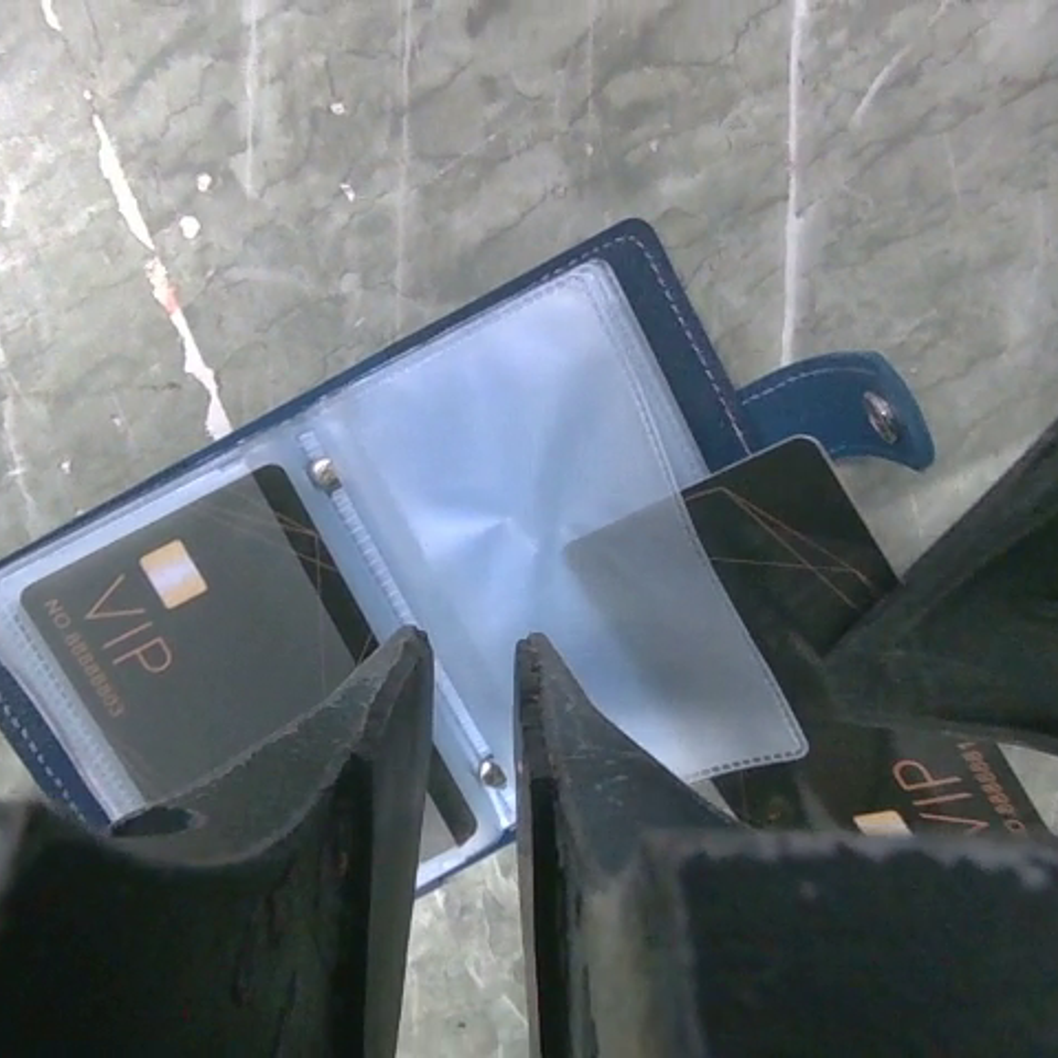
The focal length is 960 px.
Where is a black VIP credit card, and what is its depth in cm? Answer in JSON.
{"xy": [206, 629], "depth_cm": 17.9}
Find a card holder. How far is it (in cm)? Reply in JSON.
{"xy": [543, 417], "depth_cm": 18.4}
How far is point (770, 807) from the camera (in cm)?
17.3
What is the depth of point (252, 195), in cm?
18.1
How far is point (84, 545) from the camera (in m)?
0.175
